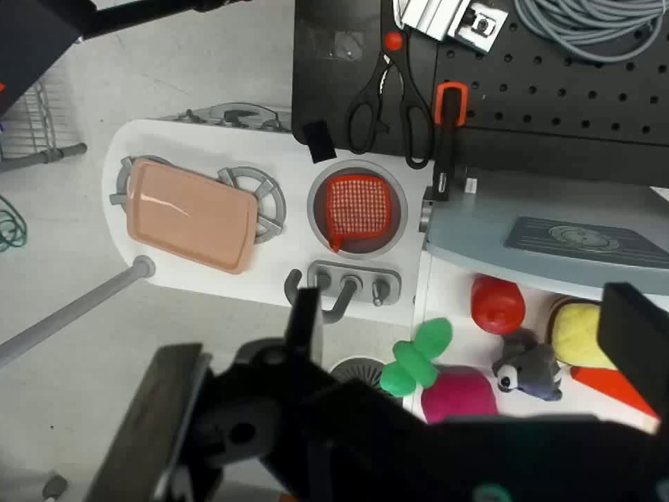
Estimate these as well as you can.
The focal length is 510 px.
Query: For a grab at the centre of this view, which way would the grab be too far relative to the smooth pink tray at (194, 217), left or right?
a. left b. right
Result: b. right
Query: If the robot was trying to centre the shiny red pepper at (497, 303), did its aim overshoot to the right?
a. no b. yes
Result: a. no
